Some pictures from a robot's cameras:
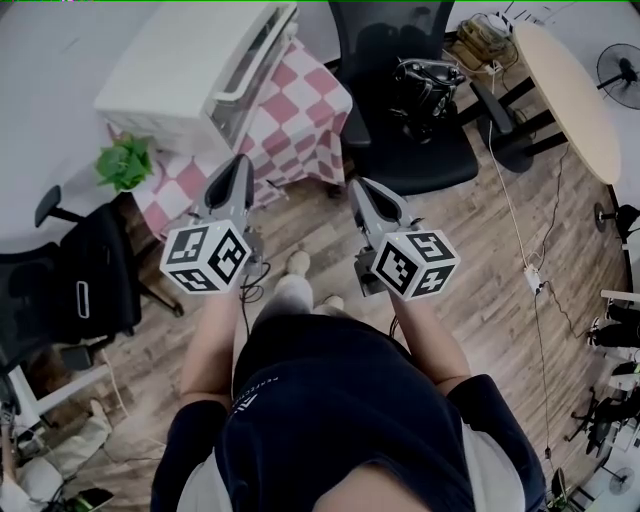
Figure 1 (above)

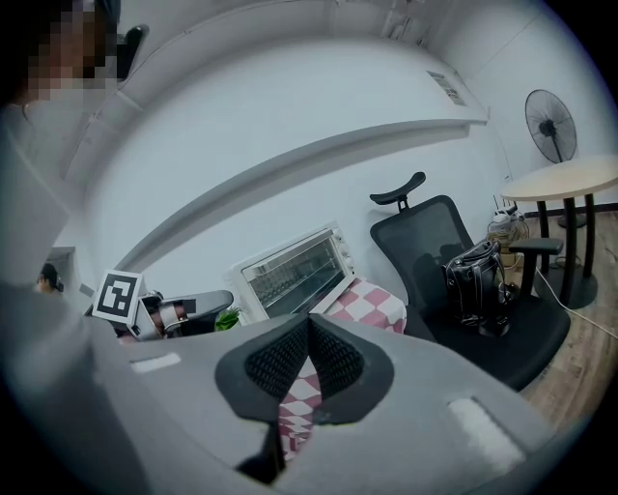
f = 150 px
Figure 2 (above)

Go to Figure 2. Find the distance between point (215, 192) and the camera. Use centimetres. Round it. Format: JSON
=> {"result_cm": 77}
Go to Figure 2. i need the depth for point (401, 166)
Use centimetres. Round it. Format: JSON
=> {"result_cm": 91}
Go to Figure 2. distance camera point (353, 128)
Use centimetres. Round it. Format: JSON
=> {"result_cm": 74}
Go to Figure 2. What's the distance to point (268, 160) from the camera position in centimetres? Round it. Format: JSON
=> {"result_cm": 74}
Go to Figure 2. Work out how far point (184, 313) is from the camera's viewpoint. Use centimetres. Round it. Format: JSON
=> {"result_cm": 14}
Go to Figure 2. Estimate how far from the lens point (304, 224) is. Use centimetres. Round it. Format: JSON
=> {"result_cm": 89}
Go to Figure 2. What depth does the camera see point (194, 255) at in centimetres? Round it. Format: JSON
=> {"result_cm": 86}
